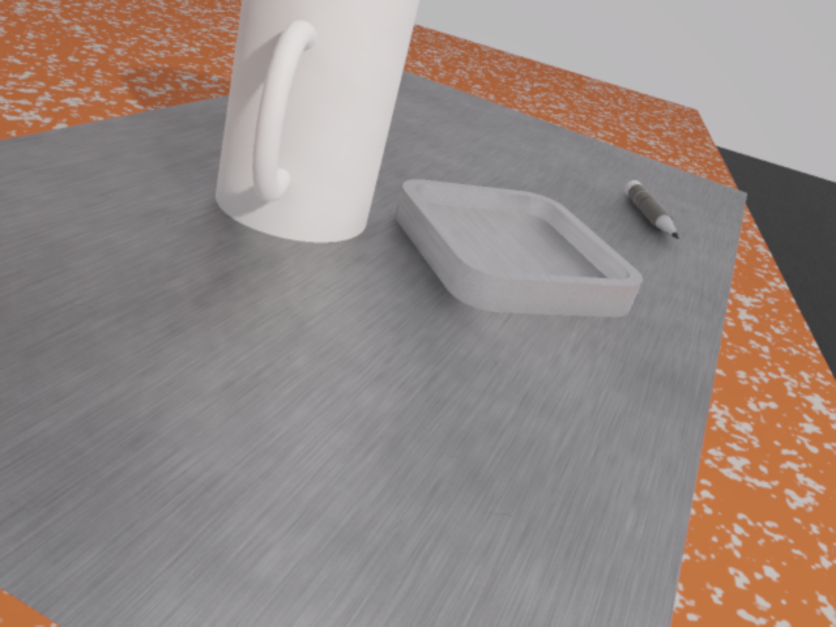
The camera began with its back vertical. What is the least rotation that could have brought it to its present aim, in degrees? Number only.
28
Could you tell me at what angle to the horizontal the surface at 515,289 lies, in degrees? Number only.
90
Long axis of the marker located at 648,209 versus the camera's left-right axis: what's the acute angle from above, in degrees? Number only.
84
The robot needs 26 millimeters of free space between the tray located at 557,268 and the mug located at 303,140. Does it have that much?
No
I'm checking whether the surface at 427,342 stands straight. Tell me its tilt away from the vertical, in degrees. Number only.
90
